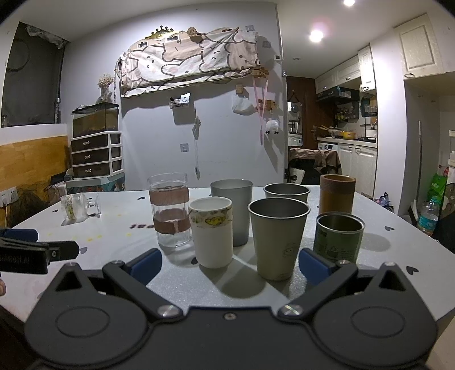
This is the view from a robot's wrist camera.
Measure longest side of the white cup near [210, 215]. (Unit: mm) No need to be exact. 104 millimeters.
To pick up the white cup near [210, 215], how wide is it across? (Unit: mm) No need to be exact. 54 millimeters.
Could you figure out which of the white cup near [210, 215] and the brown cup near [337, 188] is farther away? The brown cup.
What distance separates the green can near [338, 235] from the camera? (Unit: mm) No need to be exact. 232 millimeters.
